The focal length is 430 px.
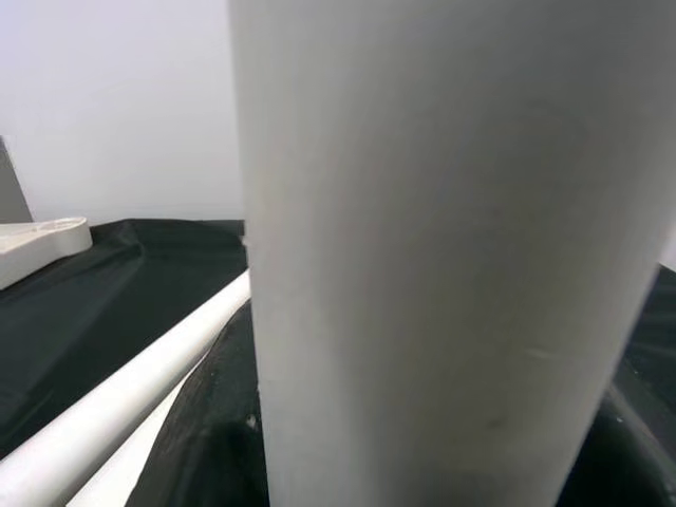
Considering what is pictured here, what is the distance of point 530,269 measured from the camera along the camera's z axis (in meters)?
0.049

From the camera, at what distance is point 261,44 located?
1.94 inches

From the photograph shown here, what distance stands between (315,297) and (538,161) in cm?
3.0

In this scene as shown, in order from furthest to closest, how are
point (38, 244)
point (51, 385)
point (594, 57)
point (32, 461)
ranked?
point (38, 244) → point (51, 385) → point (32, 461) → point (594, 57)

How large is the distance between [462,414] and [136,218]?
593mm

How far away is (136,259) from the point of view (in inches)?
18.12

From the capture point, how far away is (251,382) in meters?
0.065

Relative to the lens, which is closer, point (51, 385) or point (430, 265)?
point (430, 265)

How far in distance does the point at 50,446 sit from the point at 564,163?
18.1 cm

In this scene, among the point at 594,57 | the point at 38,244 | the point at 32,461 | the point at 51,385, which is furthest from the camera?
the point at 38,244

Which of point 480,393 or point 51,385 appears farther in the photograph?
point 51,385

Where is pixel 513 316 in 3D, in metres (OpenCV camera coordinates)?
(0.021, 0.008, 0.051)

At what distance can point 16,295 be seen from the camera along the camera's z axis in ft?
1.294

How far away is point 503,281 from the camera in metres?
0.049

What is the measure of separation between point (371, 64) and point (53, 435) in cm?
17.7

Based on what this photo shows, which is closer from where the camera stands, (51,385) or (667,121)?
(667,121)

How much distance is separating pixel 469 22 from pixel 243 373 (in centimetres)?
5.5

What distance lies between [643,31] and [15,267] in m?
0.552

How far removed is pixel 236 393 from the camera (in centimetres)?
6.3

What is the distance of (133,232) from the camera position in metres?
0.536

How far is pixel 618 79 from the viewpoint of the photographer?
42mm

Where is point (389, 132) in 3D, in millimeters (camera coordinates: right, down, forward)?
(5, -12, 46)

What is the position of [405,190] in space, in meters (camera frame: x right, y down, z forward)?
(0.007, -0.006, 0.047)
